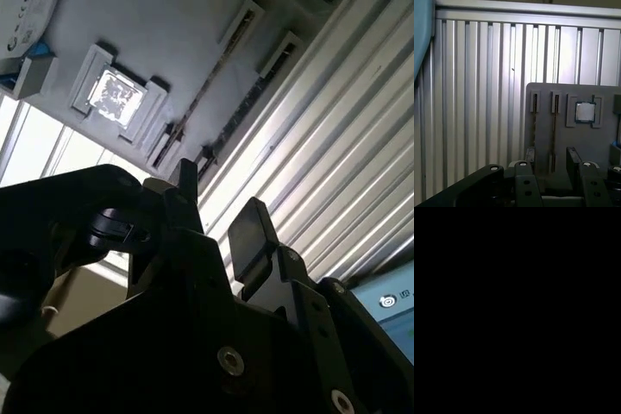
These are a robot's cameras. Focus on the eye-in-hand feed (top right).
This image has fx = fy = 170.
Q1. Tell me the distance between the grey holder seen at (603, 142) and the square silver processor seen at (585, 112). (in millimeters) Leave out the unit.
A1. 72

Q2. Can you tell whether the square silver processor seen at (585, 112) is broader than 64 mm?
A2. Nope

